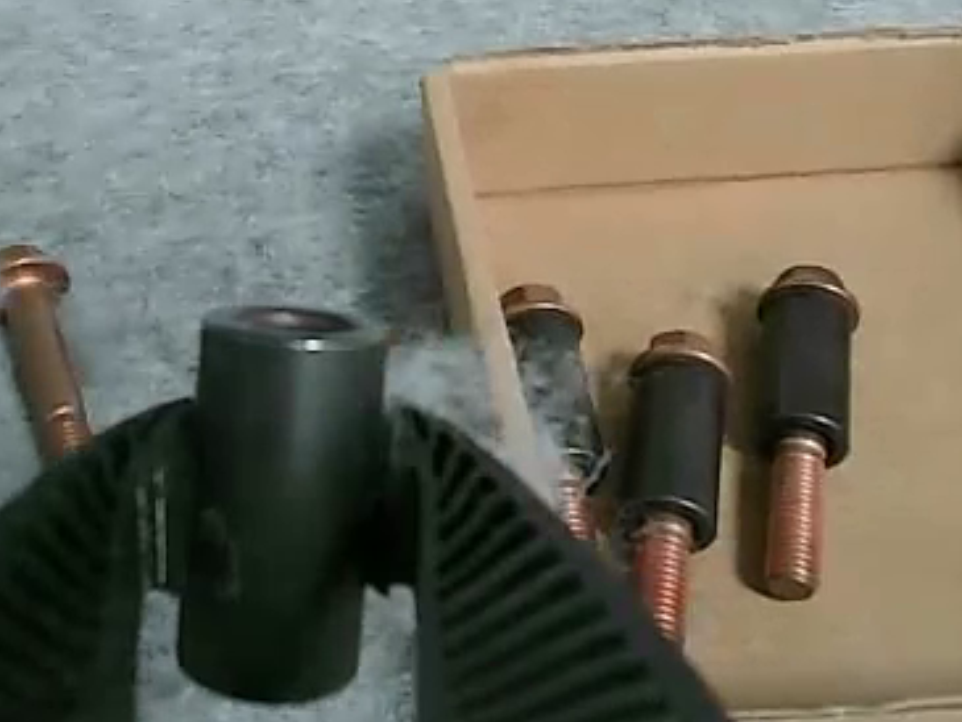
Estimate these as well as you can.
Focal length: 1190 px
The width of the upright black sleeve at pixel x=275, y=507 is 19 mm.
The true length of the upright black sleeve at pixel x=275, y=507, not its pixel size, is 39 mm.
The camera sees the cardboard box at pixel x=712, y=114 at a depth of 283 mm.
